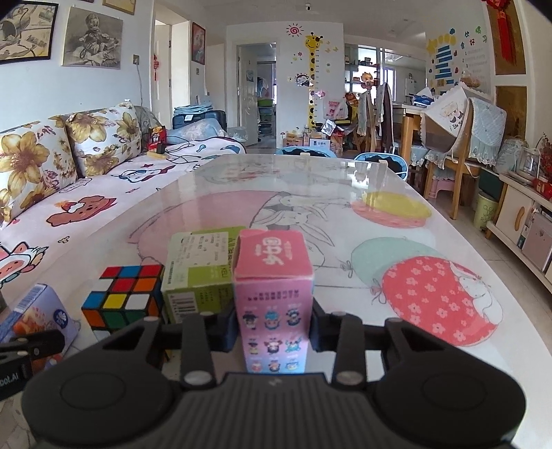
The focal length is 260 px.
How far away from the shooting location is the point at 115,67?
1253 millimetres

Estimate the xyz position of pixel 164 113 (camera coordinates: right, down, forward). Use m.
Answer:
(-1.228, -1.432, 2.432)

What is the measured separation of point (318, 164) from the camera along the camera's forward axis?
728 millimetres

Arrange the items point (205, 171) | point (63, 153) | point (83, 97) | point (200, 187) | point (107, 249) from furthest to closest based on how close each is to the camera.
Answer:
point (83, 97) > point (63, 153) > point (205, 171) > point (200, 187) > point (107, 249)

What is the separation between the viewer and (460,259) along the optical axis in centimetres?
26.6

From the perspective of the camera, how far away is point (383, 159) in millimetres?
907

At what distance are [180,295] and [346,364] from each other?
0.385 feet

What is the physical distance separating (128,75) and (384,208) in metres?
2.035

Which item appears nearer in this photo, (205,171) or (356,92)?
(205,171)

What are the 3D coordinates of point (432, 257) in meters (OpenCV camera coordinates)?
(0.192, 0.018, 0.273)

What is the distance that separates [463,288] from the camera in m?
0.216

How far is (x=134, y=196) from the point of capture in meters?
0.760

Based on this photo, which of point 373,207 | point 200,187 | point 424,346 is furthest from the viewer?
point 200,187

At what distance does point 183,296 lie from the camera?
0.151 metres

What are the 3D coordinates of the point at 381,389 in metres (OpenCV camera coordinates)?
(0.025, 0.034, 0.049)

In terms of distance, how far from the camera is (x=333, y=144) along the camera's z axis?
3767 millimetres

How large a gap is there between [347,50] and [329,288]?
198.17 inches

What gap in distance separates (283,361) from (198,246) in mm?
111

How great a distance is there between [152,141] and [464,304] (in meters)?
1.820

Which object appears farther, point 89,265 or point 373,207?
point 373,207

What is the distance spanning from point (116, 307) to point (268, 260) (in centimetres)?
9.7

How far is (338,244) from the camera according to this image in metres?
0.303

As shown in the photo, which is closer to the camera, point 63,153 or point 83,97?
point 63,153
